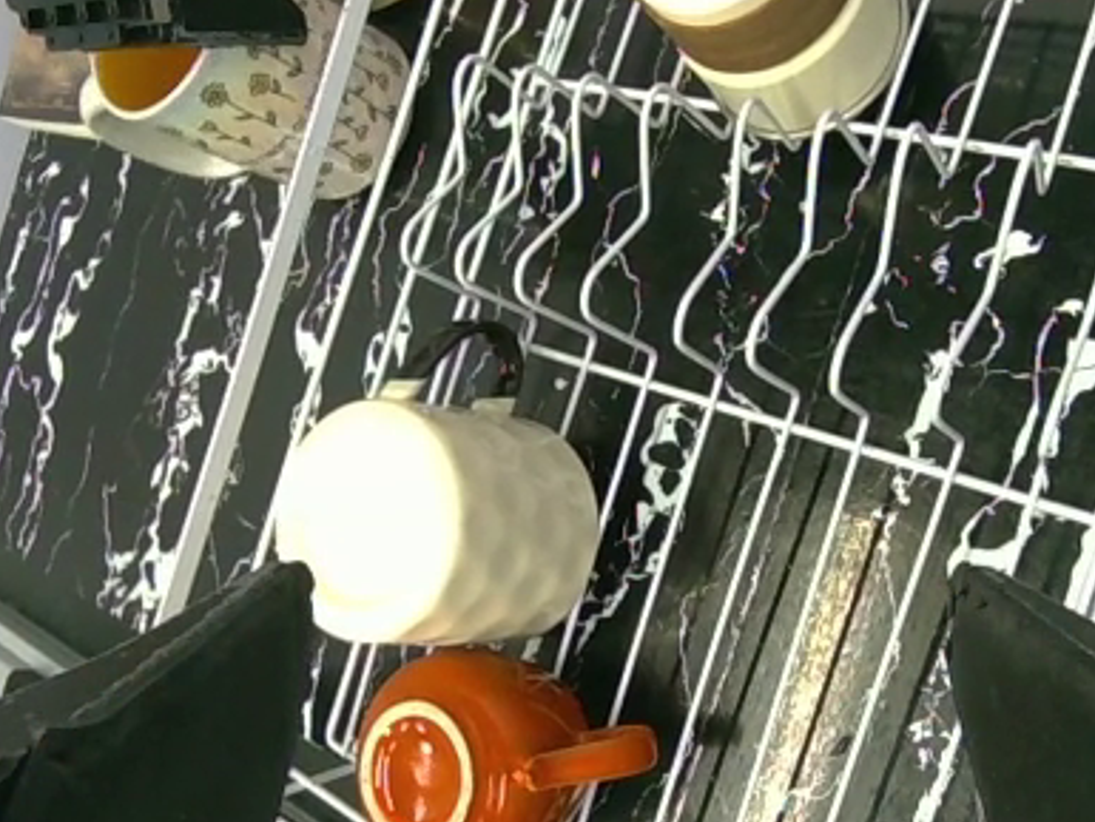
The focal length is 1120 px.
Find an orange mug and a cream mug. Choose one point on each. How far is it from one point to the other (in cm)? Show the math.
Orange mug: pixel (482, 749), depth ≈ 37.4 cm
Cream mug: pixel (442, 521), depth ≈ 35.5 cm
Difference across the image ≈ 7.8 cm
Depth difference = 37.4 - 35.5 = 1.9 cm
Distance = √(difference across the image² + depth difference²) = √(7.8² + 1.9²) = 8.0 cm
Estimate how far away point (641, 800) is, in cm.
42.7
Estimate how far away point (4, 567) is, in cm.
67.4
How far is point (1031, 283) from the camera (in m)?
0.379
